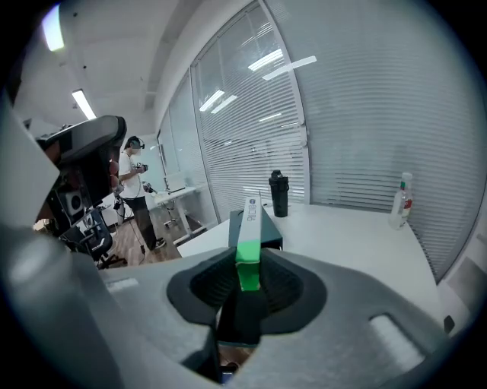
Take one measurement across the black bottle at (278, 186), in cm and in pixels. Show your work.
Real span ~ 21.8 cm
Endpoints: (277, 169), (281, 216)
Apparent span = sqrt((281 - 277)**2 + (216 - 169)**2) = 47 px
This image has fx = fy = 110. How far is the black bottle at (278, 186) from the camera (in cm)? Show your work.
Distance from the camera = focal length * real span / apparent span = 110 * 21.8 / 47 = 51.0 cm
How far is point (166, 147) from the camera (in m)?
2.349
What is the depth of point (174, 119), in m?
1.583
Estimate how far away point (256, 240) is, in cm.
11.1
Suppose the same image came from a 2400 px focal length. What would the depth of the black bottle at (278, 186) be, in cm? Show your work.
Distance from the camera = focal length * real span / apparent span = 2400 * 21.8 / 47 = 1113.2 cm
